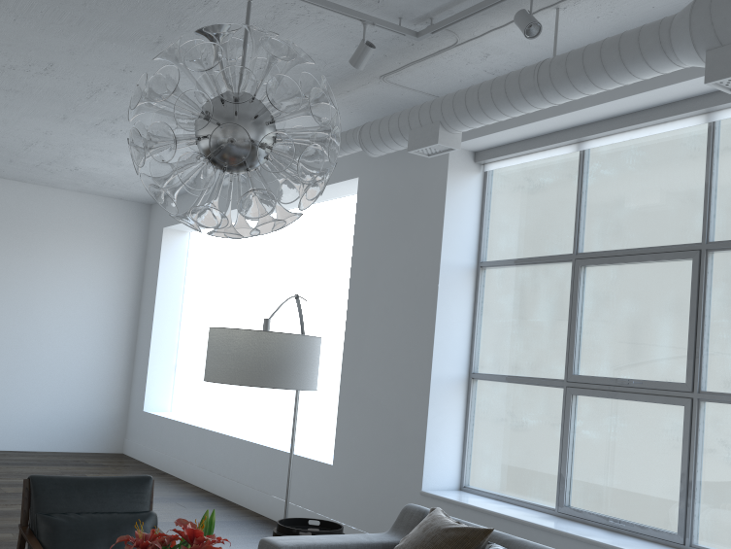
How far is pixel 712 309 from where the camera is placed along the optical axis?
16968mm

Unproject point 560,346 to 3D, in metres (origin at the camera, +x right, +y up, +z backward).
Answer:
(3.47, -1.28, -15.30)

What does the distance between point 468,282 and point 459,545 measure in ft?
8.15

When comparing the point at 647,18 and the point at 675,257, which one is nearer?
the point at 647,18

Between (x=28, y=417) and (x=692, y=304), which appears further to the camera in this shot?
(x=28, y=417)

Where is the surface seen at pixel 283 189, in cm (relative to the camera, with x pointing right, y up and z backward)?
(-23, 24, -245)

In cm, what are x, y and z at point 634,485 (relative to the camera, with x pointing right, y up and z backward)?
(497, -389, -1589)

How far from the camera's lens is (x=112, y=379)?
10.9m

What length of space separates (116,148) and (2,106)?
1.30 metres

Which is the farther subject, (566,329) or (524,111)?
(566,329)

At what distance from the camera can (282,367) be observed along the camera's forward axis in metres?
3.08

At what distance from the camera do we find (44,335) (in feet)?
34.4

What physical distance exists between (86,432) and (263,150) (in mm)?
9522

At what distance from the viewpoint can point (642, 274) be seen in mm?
16978

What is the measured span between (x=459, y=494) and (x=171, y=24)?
3.44 m

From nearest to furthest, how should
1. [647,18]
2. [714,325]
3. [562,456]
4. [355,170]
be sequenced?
[647,18], [562,456], [355,170], [714,325]

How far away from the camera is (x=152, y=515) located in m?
4.34

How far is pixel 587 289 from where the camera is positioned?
51.6ft

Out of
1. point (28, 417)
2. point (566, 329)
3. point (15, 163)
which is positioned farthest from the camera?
point (566, 329)

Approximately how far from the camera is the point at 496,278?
48.2 feet

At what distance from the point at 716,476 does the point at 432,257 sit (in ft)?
43.2

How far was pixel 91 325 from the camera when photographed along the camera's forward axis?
10.8m

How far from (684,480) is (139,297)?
8181mm
